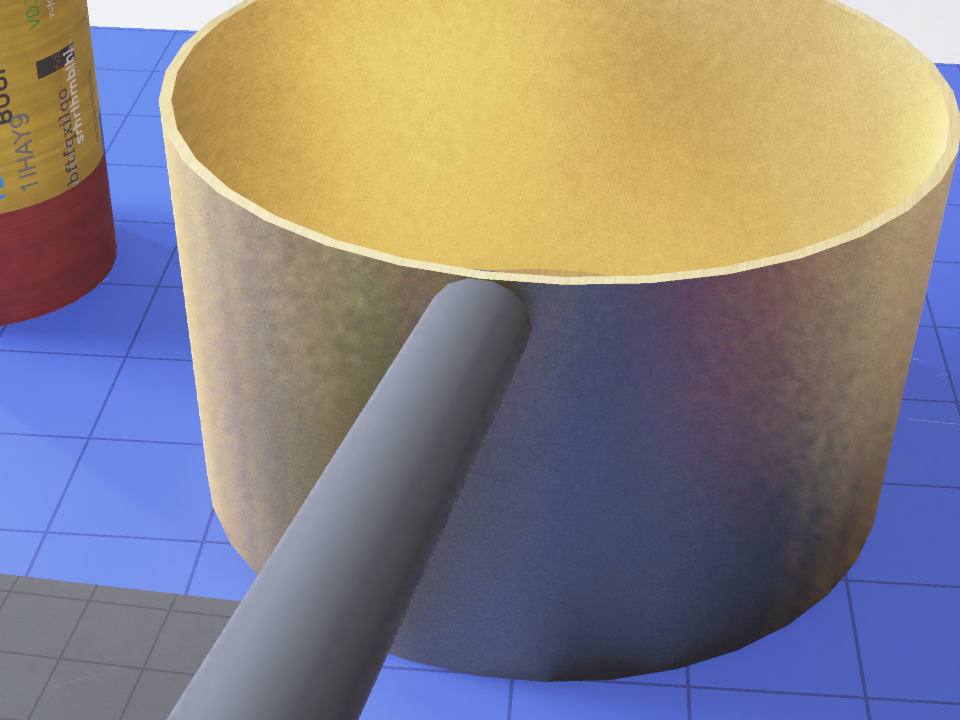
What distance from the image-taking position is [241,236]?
0.367 m

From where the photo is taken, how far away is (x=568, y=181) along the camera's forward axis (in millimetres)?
541

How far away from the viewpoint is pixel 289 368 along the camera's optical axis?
37.7cm

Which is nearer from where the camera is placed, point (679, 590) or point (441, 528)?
point (441, 528)

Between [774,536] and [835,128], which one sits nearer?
[774,536]

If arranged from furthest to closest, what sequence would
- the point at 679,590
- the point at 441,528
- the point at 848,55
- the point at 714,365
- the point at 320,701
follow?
1. the point at 848,55
2. the point at 679,590
3. the point at 714,365
4. the point at 441,528
5. the point at 320,701

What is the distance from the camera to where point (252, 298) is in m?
0.375

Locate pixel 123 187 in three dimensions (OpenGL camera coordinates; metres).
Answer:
(-0.132, 0.064, -0.613)

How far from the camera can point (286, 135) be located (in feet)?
1.610

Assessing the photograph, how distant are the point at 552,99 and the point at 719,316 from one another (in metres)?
0.196

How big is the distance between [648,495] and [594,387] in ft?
0.112

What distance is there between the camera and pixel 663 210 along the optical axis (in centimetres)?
53.7

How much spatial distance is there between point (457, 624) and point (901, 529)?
0.136 metres

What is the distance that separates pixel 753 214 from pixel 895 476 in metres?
0.096

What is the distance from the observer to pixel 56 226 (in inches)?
20.77

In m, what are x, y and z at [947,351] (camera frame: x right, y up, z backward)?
(0.150, 0.003, -0.529)

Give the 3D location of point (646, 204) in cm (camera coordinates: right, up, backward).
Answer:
(5.4, 5.1, -53.9)

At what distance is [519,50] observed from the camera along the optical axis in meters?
0.517

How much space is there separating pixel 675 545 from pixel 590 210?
0.616 ft

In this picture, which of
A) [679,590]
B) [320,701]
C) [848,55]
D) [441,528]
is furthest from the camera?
[848,55]

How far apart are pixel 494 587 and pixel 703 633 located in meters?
0.056

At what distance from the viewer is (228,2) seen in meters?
2.979
